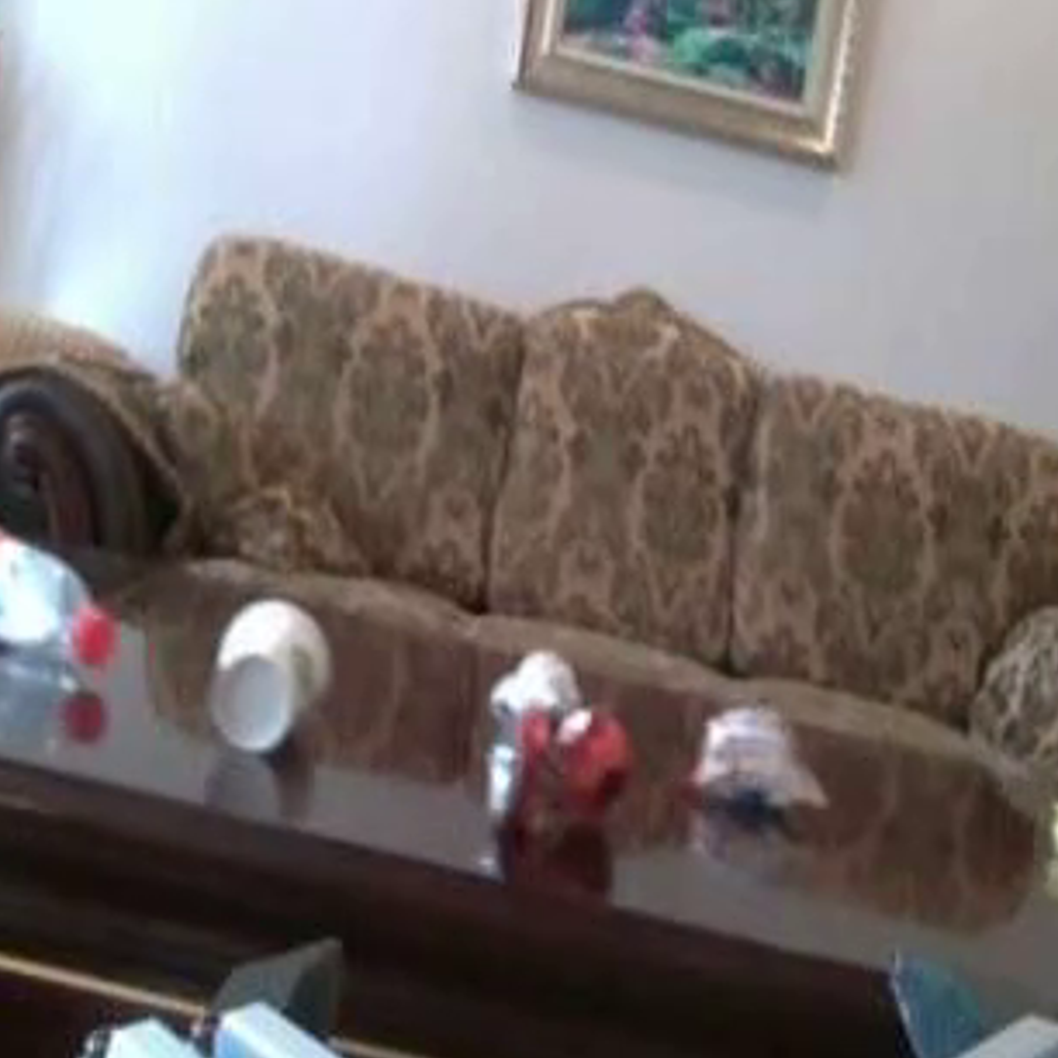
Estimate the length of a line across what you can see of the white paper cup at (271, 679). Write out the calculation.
Real span: about 7.9 cm
Edges: (214, 651), (316, 702)
Apparent span = sqrt((316 - 214)^2 + (702 - 651)^2) = 114 px
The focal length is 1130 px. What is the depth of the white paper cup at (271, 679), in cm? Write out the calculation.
Depth = focal length * real span / apparent span = 1130 * 7.9 / 114 = 78.3 cm
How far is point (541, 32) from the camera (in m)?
2.854
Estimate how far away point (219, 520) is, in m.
2.150
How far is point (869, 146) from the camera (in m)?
2.869
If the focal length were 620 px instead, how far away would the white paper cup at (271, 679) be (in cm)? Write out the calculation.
Depth = focal length * real span / apparent span = 620 * 7.9 / 114 = 43.0 cm
